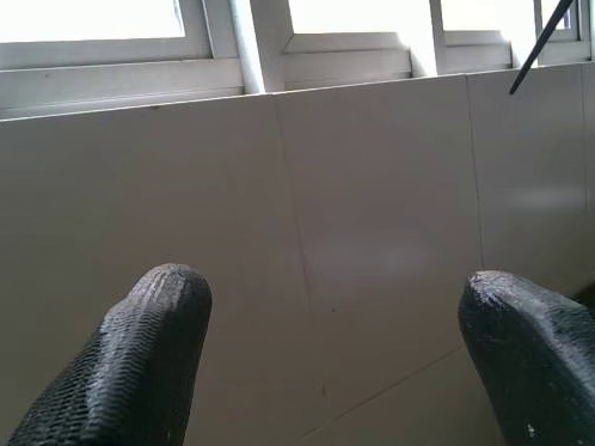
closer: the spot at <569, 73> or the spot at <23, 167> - the spot at <23, 167>
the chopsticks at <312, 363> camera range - not in the image
